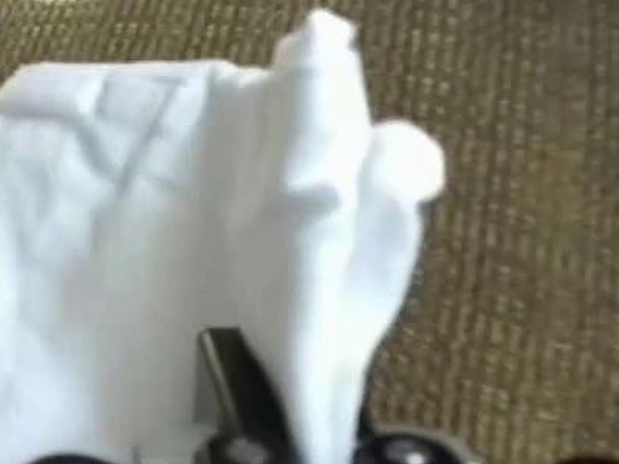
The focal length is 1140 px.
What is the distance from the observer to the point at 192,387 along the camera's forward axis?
16.7 centimetres

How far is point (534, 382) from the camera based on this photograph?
0.25 metres

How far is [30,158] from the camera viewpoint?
195mm

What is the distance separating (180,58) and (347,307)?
13.8cm

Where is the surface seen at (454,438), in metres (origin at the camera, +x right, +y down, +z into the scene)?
(0.027, 0.041, 0.233)

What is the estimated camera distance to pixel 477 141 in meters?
0.27

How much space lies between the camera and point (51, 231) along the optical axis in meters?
0.19

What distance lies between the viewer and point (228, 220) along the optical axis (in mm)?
178

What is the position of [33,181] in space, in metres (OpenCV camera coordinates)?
(-0.047, -0.009, 0.193)

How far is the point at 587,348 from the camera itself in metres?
0.25

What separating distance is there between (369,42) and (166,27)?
0.05 meters

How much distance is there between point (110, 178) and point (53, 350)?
0.103 feet

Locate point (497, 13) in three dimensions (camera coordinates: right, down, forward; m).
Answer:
(0.043, -0.053, 0.296)

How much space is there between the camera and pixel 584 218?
0.27 m

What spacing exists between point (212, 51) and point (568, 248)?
9.5cm

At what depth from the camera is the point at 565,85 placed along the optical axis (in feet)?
0.94
